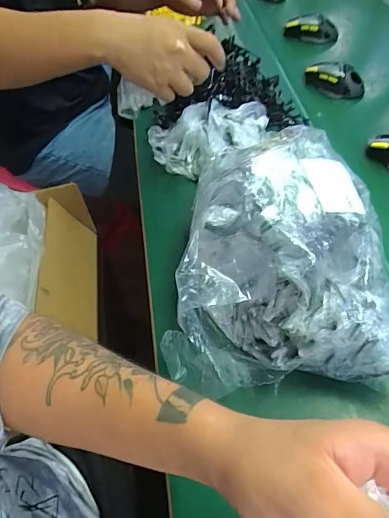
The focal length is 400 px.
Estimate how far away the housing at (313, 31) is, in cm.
80.7
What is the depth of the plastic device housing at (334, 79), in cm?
70.6
